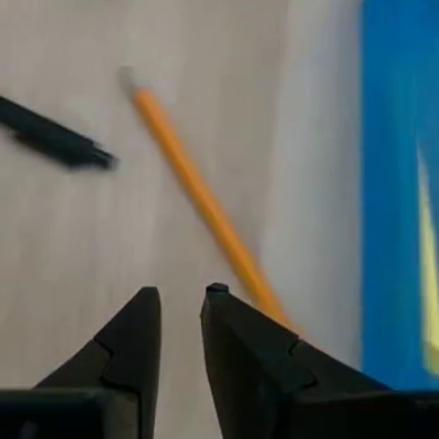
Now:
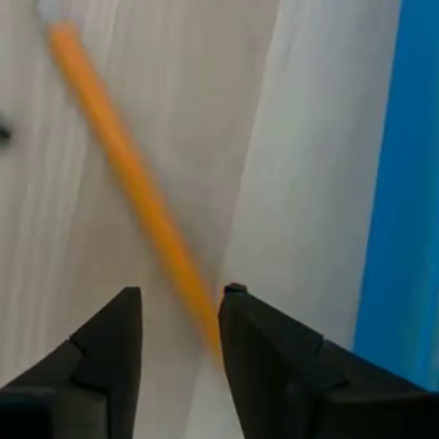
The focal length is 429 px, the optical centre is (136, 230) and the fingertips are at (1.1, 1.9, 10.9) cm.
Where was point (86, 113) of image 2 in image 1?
[160, 145]
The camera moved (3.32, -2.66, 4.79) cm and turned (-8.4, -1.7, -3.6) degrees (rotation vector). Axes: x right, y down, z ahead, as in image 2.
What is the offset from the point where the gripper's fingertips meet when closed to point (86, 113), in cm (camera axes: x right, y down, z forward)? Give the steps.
Same point in image 1: (160, 145)
Lens distortion: small
With the camera's turn undone = (160, 145) rotated by (8.4, 1.7, 3.6) degrees = (182, 79)
Disparity in x = 182 - 86 = 96 px
Pixels from centre = 182 - 136 = 46 px
Depth = (focal length × move right - pixels from centre × move ahead) / disparity = (429 × 3.32 - 46 × 4.79) / 96 = (1424.28 - 220.34) / 96 = 1203.94 / 96 = 12.5 cm
Right of the camera = (x - centre x) × depth / focal length = (86 - 136) × 12.5 / 429 = -1.5 cm
Down from the camera = (y - centre y) × depth / focal length = (113 - 230) × 12.5 / 429 = -3.4 cm
From the fingertips = (right, down, depth) - fingertips = (-1.5, -3.4, 12.5) - (1.1, 1.9, 10.9) = (-2.6, -5.3, 1.6) cm
Between the fingers? no
